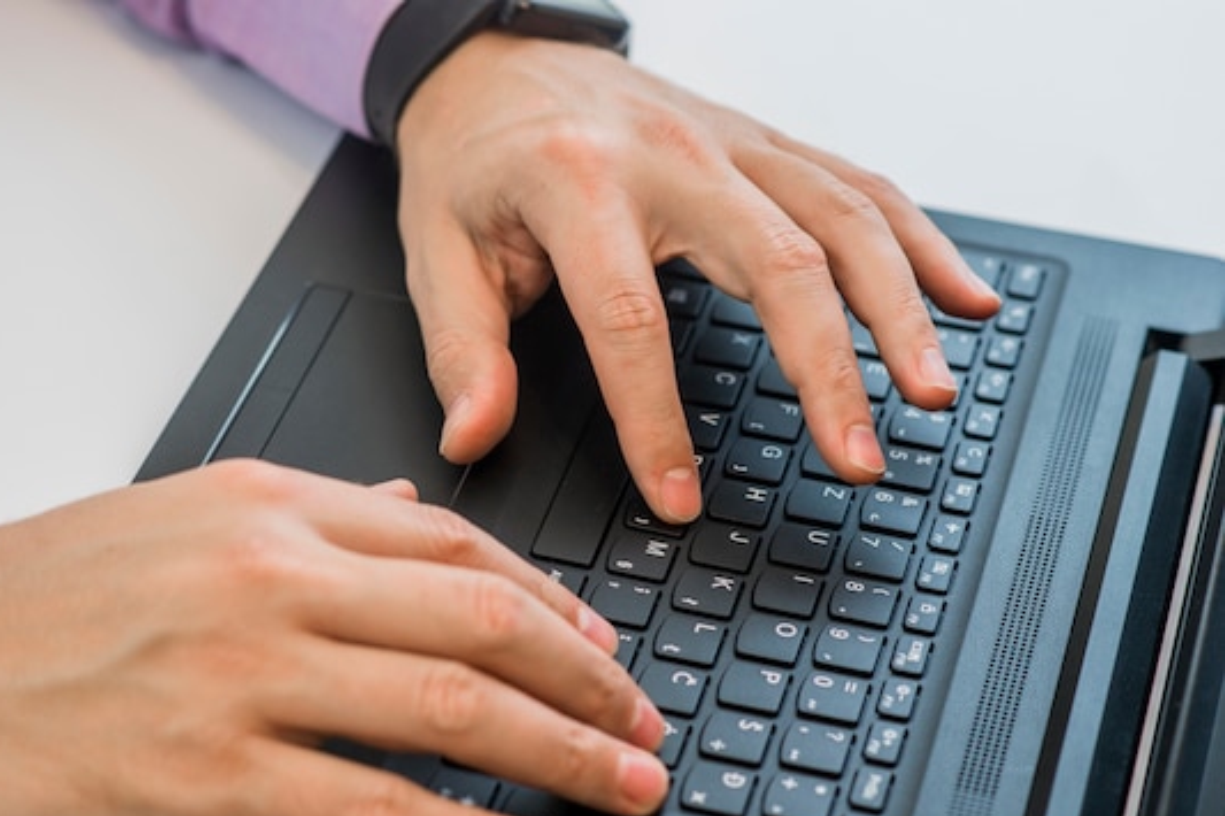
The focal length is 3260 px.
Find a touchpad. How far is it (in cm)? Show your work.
Pixel: (348, 396)
Edges: (270, 355), (463, 470)
Apparent size = √((463 - 270)² + (470 - 355)²) = 225 px
True size ≈ 5.8 cm
Distance = focal length × true size / apparent size = 3260 × 5.8 / 225 = 84.0 cm
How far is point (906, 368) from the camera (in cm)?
80.8
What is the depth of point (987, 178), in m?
0.932
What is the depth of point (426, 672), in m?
0.714
